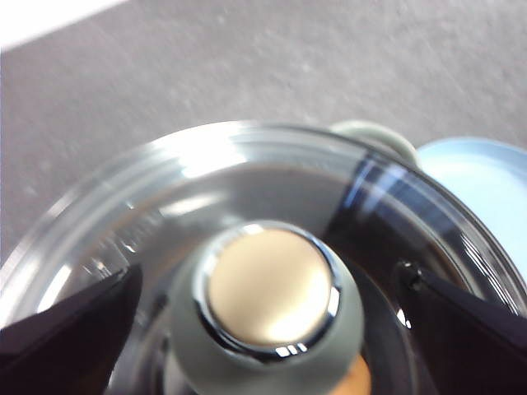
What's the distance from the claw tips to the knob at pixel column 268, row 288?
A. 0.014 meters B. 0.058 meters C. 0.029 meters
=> A
